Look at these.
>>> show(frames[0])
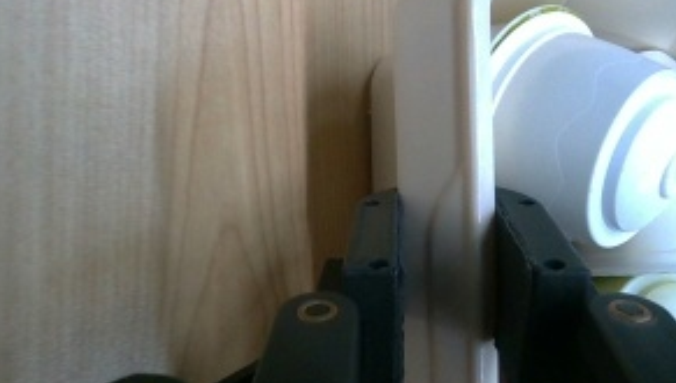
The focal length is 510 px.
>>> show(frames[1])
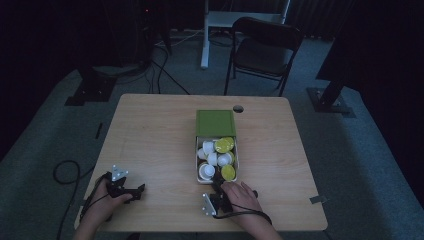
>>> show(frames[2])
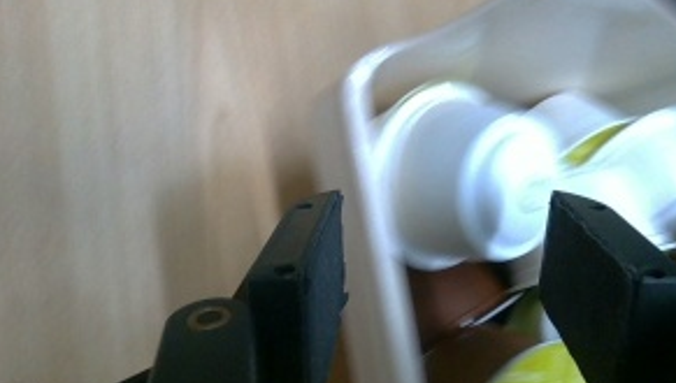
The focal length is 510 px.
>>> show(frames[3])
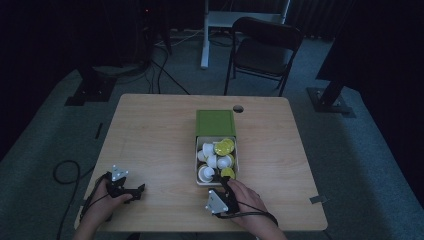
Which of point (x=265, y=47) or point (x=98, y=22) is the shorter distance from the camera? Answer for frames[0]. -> point (x=98, y=22)
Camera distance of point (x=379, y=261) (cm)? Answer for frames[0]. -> 7.7
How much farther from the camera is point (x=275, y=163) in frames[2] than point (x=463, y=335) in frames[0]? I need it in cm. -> 9.4
